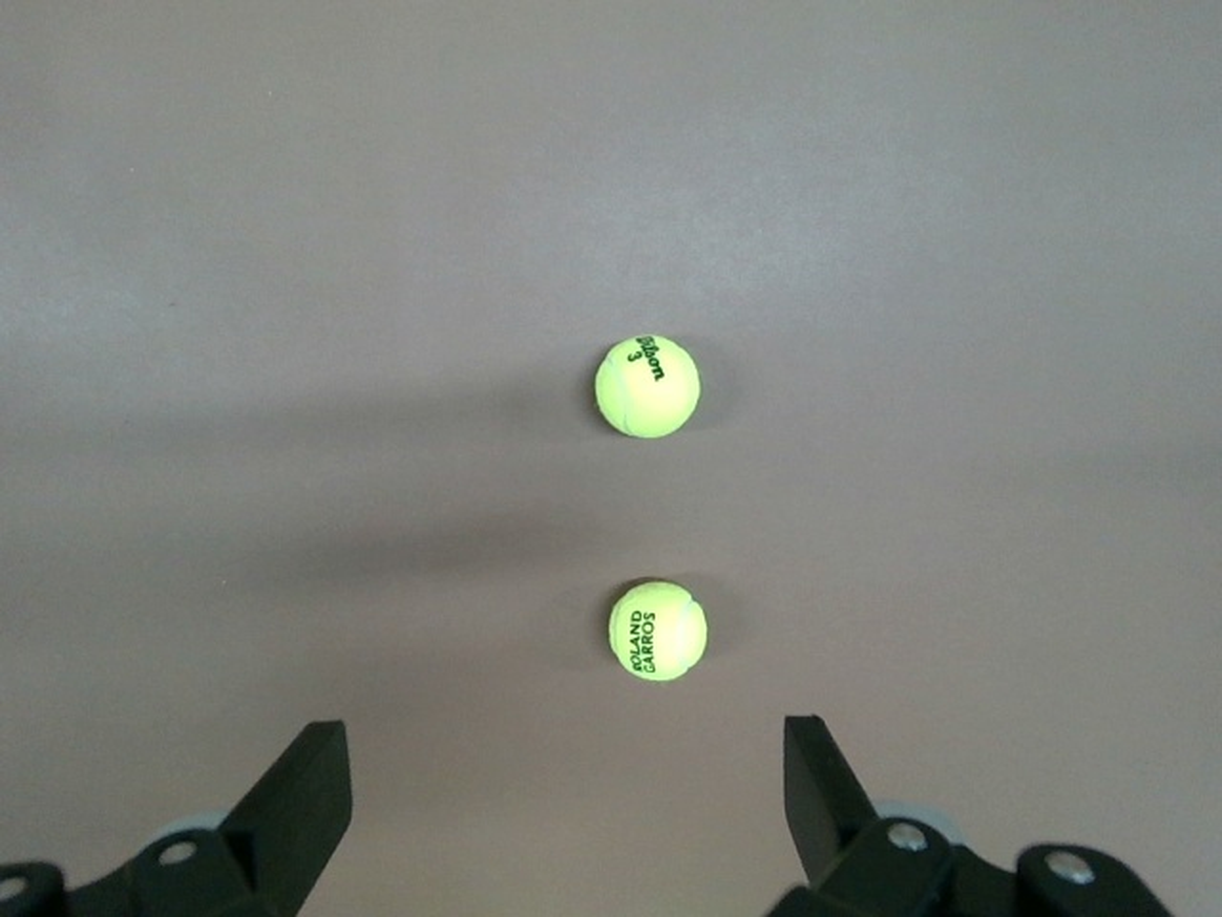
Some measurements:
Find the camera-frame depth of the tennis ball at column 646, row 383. 462 millimeters.
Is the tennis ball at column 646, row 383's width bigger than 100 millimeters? Nope.
